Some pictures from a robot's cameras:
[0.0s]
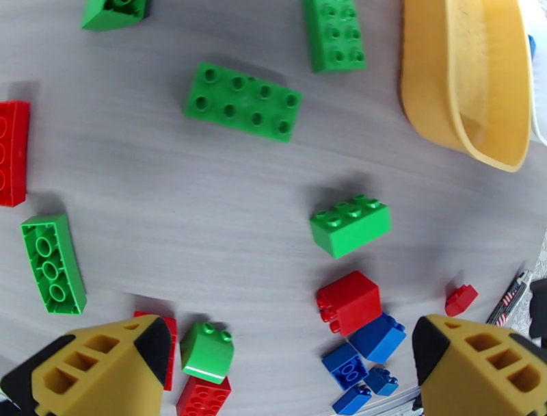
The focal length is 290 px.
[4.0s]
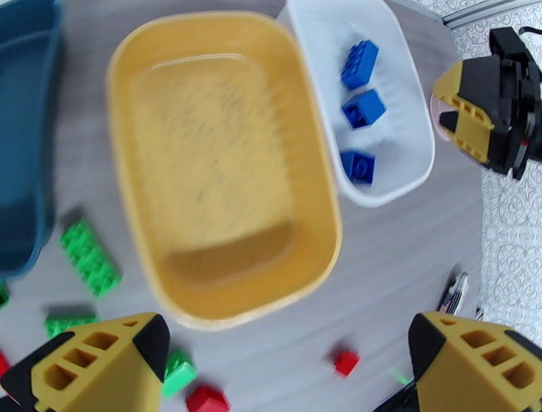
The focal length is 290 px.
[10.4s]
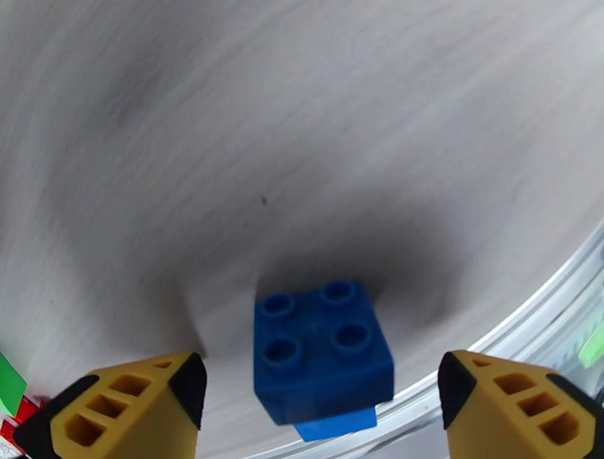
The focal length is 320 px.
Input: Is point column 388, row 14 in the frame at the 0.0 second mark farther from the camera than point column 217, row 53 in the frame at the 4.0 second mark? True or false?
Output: False.
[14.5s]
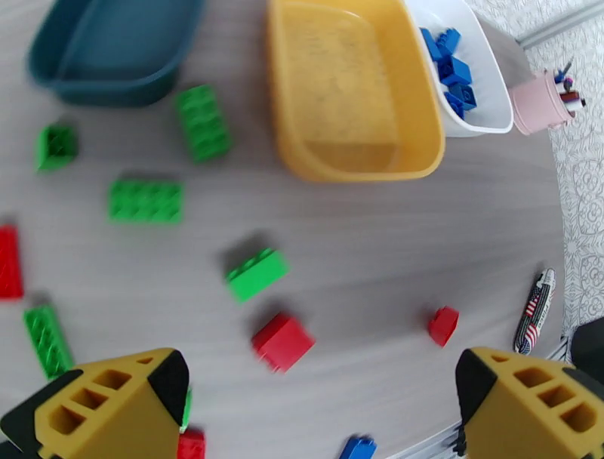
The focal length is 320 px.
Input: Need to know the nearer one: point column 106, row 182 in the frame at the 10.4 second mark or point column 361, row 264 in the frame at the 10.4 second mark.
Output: Point column 106, row 182 in the frame at the 10.4 second mark.
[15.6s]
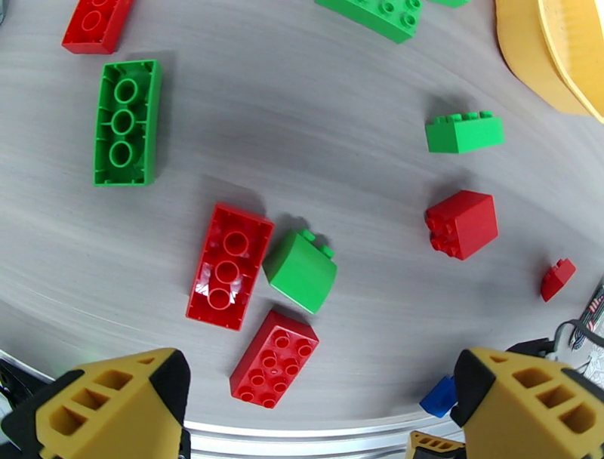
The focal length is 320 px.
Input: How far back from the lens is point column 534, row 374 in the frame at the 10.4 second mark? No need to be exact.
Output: About 6 centimetres.
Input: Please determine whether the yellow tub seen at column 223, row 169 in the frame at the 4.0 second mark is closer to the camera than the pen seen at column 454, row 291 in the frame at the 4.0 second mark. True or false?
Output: True.
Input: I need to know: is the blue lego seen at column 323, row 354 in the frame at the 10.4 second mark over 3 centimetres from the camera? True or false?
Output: True.
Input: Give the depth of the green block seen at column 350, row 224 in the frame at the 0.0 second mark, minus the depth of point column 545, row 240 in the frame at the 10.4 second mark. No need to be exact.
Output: 8 centimetres.
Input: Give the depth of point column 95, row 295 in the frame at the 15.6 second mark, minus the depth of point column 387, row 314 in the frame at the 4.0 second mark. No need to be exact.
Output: -22 centimetres.
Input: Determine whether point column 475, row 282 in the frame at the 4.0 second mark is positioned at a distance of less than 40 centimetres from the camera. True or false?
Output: False.
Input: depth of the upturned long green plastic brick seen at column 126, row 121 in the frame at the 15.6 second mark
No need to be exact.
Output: About 14 centimetres.
